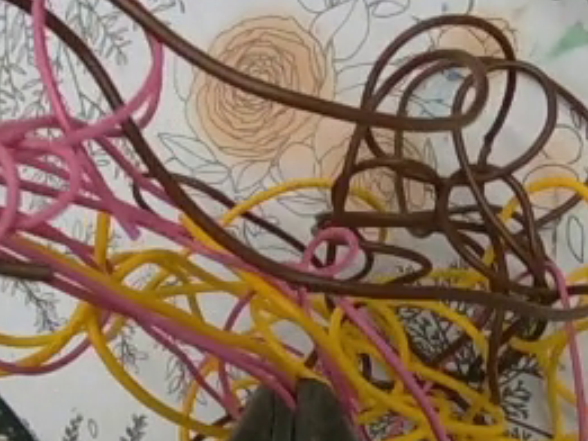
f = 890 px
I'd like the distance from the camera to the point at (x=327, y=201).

Around 22 centimeters.

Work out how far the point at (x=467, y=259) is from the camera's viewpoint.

Around 20 centimeters.

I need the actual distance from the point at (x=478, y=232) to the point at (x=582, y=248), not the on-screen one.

Around 2 centimeters.

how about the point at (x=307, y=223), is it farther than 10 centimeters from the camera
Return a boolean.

True

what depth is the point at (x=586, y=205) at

Around 20 centimeters.

